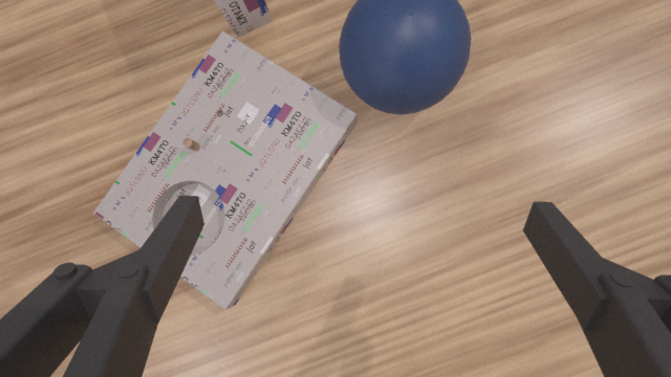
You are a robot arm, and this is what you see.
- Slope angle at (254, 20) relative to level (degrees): 90 deg
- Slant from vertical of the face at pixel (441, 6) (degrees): 64 deg
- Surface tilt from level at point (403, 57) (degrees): 35 deg
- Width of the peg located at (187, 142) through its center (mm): 5 mm
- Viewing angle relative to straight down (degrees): 8 deg
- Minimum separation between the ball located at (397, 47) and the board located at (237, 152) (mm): 8 mm
